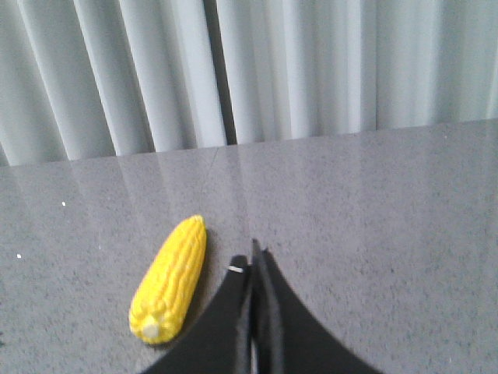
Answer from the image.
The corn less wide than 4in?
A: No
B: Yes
B
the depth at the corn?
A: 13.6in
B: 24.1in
A
